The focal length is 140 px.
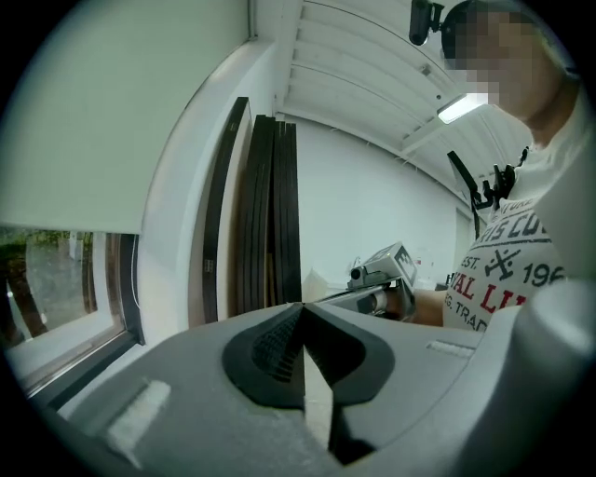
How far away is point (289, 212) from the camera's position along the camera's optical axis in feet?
2.215

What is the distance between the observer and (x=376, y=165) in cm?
179.9

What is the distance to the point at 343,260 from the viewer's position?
1.623 meters

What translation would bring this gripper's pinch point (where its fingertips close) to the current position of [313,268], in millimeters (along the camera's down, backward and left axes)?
(315, -1459, -154)

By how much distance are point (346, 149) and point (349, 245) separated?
4.377ft

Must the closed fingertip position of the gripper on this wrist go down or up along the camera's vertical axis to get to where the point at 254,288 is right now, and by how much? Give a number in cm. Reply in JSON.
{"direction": "down", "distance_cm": 19.6}

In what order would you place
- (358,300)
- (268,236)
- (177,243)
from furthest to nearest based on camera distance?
(268,236) > (177,243) > (358,300)

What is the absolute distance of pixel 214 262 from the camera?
511 millimetres

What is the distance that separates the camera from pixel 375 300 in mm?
163

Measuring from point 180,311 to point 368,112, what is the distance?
8.443 ft

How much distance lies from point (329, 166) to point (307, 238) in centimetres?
97.6

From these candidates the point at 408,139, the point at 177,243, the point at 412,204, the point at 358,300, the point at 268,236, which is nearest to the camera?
the point at 358,300

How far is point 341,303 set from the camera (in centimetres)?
14.8

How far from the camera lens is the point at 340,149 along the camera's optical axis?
1.713 meters

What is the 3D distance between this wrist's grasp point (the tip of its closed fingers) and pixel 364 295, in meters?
0.091

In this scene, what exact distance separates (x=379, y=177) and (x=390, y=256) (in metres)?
2.105

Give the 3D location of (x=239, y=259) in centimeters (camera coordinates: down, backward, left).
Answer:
(10.8, -62.6, 27.9)

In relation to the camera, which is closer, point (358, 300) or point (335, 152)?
point (358, 300)

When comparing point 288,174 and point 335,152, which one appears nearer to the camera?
point 288,174

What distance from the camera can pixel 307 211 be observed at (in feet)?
5.216

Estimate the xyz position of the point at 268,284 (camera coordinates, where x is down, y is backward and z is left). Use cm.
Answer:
(23.9, -66.6, 15.1)

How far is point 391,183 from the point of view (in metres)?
1.822

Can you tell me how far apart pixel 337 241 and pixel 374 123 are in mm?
1754

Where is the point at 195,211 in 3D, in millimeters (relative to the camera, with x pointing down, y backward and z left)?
(-105, -516, 444)

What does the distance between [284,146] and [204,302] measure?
33.52 inches

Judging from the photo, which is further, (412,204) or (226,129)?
(412,204)

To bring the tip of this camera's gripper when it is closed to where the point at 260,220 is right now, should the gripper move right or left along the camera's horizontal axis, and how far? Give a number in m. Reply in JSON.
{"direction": "left", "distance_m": 0.192}
